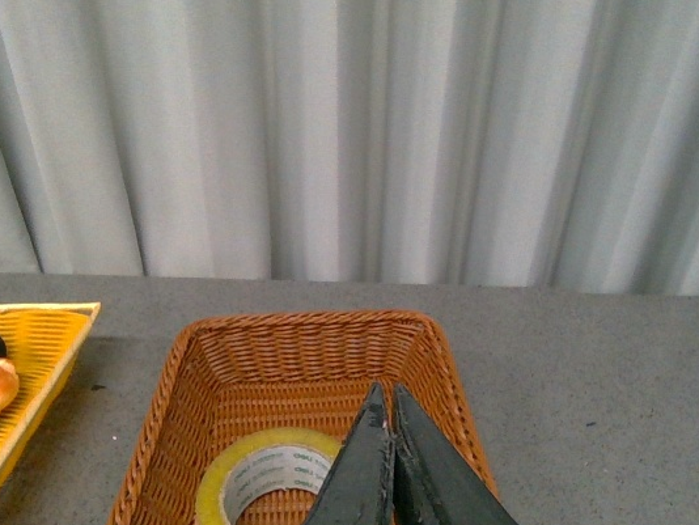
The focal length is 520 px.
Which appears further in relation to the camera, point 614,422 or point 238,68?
point 238,68

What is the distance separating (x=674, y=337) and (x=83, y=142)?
0.711m

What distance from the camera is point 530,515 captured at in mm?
392

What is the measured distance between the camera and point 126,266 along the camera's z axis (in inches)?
27.20

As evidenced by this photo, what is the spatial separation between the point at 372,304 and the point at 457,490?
1.919 ft

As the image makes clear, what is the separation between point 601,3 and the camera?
0.547 metres

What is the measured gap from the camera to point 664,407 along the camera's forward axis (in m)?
0.497

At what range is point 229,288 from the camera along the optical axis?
0.677m

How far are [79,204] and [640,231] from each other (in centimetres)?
69.2

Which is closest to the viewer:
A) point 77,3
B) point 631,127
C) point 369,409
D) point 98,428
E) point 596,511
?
point 369,409

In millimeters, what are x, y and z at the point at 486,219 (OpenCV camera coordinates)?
(177, -56, 685)

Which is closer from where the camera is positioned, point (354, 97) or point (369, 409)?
point (369, 409)

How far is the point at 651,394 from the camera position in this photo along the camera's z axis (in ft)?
1.682

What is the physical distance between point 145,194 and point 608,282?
0.604m

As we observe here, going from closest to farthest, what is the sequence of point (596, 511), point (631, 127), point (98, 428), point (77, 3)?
point (596, 511)
point (98, 428)
point (77, 3)
point (631, 127)

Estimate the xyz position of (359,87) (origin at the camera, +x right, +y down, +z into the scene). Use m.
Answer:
(0.011, -0.198, 0.595)

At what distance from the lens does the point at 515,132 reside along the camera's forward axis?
24.40 inches

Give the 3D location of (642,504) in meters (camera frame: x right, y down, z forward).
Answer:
(0.226, 0.188, 0.402)

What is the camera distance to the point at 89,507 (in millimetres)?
388

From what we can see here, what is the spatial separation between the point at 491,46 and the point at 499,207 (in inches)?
7.51

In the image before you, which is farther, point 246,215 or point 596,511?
point 246,215

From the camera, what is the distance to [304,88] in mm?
586

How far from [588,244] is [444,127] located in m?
0.258
